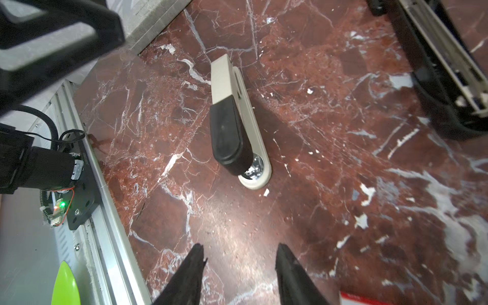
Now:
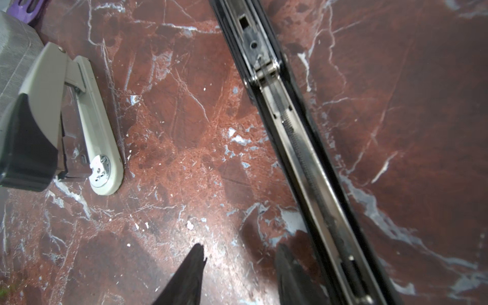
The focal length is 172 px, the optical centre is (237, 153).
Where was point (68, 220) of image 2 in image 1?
[200, 97]
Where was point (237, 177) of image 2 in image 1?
[354, 59]
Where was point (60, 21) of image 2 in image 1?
out of view
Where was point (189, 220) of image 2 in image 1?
[309, 88]
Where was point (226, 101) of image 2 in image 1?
[351, 15]
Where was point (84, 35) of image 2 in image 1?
out of view
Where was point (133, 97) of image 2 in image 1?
[269, 18]
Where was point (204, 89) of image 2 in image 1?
[332, 10]
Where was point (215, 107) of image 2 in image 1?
[341, 20]
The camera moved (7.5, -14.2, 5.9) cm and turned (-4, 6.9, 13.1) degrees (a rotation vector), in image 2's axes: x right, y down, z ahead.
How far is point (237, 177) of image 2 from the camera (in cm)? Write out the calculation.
In image 1: (354, 59)
Lens distortion: small, but non-square pixels can throw off triangulation
Estimated depth ≈ 12.3 cm
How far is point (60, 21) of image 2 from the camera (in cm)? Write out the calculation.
In image 1: out of view, so can't triangulate
Estimated depth ≈ 22.9 cm
